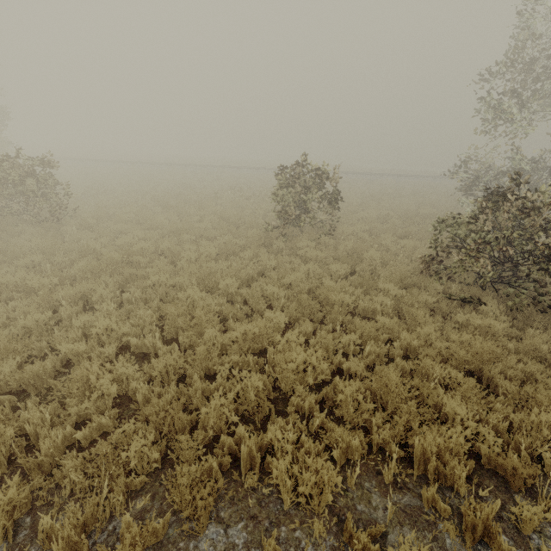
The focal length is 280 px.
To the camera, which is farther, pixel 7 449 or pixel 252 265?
pixel 252 265

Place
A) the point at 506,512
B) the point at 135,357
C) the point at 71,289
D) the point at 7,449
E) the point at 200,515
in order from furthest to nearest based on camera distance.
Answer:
1. the point at 71,289
2. the point at 135,357
3. the point at 7,449
4. the point at 506,512
5. the point at 200,515

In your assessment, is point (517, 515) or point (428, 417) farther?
point (428, 417)

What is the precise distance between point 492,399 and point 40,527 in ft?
20.2

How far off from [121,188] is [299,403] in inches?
808

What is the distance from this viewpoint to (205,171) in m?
30.6

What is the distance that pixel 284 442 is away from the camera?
3.58 m

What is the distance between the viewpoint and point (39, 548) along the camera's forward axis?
2668 mm

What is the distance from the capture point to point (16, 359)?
4496 millimetres

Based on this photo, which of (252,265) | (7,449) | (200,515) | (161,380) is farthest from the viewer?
(252,265)

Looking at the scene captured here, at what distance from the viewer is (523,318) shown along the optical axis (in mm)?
6559

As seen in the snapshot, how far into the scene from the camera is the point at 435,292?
761 cm

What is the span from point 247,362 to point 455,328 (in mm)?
5056

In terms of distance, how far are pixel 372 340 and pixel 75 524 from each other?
4974 mm

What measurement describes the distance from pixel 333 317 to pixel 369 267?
3.19m

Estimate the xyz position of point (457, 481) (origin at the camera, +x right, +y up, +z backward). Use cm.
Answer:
(219, -247, -331)

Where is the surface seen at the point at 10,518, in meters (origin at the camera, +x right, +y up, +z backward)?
(-2.68, -2.46, -2.79)

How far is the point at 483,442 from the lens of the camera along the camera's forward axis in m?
3.99

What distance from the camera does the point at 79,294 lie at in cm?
637

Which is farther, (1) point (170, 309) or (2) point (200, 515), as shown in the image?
(1) point (170, 309)

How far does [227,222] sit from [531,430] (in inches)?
454

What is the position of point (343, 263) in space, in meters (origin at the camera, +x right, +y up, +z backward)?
(2.18, 0.38, -8.89)
